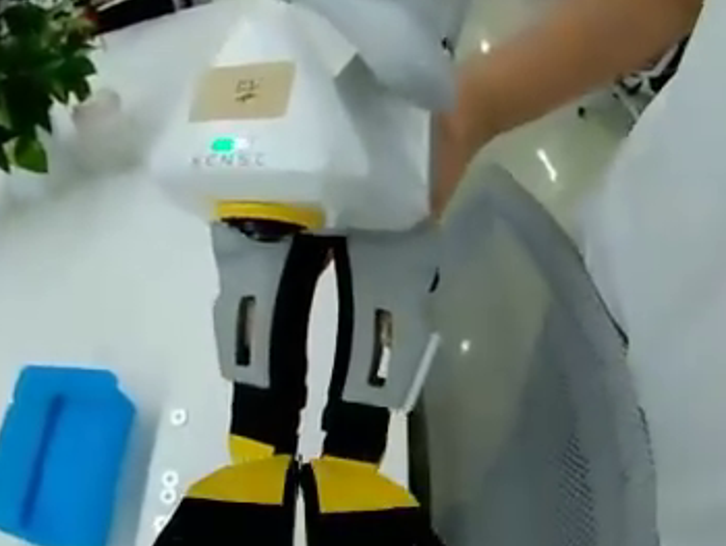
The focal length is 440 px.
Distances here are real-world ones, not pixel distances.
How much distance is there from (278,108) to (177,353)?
0.372m

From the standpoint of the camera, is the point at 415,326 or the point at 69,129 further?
the point at 69,129

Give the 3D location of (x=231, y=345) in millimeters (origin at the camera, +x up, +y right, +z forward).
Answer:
(-28, -48, 156)

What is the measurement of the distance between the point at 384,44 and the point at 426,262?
77 millimetres

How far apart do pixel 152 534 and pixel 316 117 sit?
1.154 ft

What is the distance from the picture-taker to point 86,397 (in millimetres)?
355

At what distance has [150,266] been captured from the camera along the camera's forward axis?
475 millimetres

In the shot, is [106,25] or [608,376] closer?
[608,376]

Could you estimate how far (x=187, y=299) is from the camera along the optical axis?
17.33 inches

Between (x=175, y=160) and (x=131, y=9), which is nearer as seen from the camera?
(x=175, y=160)

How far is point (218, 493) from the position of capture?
3.28 inches

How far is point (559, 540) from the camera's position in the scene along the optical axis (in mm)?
229

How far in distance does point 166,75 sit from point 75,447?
34.52 inches

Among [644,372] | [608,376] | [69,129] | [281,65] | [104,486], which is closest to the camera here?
[281,65]

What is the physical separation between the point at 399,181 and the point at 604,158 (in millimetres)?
2145

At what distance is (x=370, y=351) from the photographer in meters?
0.146

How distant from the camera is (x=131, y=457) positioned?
32.4 centimetres

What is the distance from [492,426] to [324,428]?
0.231m

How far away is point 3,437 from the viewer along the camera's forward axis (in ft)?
0.906

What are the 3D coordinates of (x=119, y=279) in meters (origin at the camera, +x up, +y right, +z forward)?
(-0.011, -0.290, 0.466)

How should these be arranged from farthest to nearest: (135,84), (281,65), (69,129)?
(135,84), (69,129), (281,65)

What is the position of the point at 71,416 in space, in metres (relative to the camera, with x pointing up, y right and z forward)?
(-0.148, -0.281, 0.345)

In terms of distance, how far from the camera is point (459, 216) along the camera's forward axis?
366mm
